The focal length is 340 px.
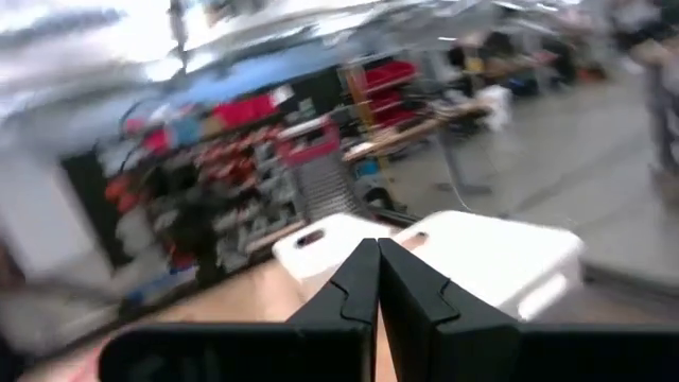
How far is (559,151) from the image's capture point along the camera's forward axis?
334.3 centimetres

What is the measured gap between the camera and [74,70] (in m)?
3.519

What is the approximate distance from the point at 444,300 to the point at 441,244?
1.373ft

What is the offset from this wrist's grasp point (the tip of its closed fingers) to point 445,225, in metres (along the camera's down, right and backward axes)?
(0.025, 0.128, -0.352)

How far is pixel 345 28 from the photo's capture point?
414.7 centimetres

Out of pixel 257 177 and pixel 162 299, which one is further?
pixel 257 177

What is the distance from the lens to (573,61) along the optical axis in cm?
452.0

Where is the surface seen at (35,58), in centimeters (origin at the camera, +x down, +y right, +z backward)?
(-133.3, -303.5, -339.5)

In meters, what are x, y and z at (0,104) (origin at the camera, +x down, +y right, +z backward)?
(-0.894, -3.436, -3.454)

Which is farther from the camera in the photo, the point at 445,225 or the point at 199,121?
the point at 199,121

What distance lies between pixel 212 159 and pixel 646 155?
10.505 ft

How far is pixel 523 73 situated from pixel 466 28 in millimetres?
979

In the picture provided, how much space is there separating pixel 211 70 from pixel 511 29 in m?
3.775

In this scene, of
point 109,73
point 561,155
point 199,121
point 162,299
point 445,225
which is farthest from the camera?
point 109,73

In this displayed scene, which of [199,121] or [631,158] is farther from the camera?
[631,158]

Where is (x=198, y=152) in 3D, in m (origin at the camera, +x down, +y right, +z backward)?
(-0.271, -0.942, -2.279)

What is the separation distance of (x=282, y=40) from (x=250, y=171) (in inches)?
92.82

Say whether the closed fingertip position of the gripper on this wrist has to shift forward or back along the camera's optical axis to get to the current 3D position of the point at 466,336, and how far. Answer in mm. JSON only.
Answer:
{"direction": "back", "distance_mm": 63}

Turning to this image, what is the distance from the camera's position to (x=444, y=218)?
46.1 cm

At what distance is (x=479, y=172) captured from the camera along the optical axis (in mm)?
3555

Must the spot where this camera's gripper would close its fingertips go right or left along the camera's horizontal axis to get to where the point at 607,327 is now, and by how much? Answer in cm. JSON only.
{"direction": "right", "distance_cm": 1.7}

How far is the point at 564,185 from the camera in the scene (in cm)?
260.1

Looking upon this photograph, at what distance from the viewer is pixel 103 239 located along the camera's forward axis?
3214mm

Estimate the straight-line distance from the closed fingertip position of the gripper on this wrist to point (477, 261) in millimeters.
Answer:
356

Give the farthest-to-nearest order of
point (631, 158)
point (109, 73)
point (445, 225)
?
1. point (109, 73)
2. point (631, 158)
3. point (445, 225)

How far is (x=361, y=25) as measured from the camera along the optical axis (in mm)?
4186

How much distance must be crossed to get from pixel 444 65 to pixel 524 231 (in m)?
4.535
